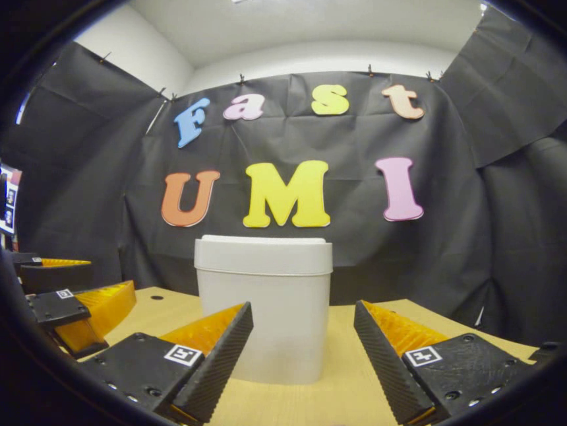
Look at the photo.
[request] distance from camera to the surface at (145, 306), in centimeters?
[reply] 57.0 cm
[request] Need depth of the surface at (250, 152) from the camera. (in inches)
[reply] 37.3 in
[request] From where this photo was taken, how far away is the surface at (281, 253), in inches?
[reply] 10.4 in
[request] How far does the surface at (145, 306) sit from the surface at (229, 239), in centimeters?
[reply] 62.8 cm
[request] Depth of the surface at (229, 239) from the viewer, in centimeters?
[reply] 28.3 cm
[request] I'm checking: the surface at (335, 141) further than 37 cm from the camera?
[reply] Yes
